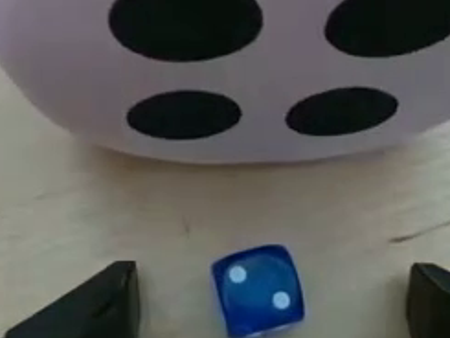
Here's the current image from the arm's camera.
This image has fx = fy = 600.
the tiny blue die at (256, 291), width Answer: roughly 15 mm
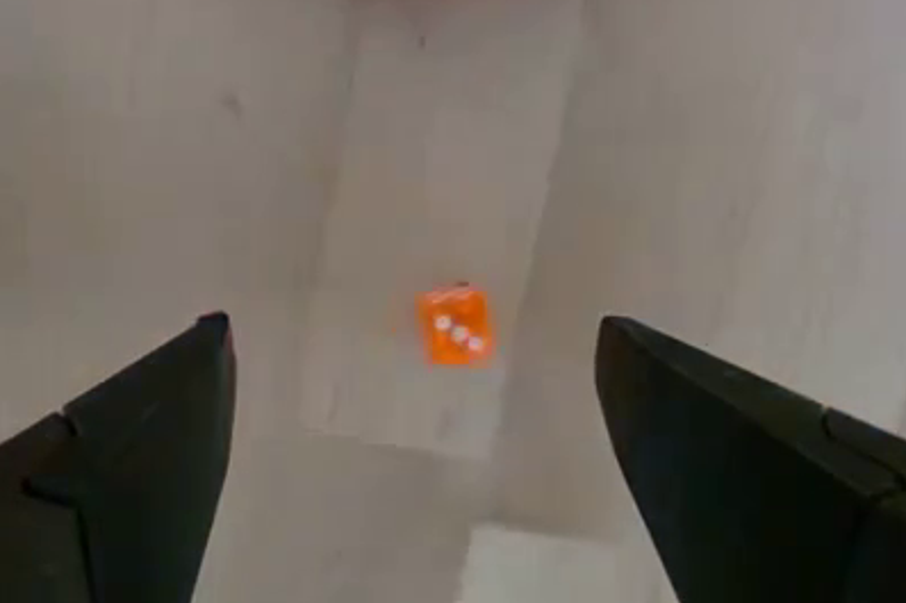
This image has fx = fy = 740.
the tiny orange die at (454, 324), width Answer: roughly 16 mm
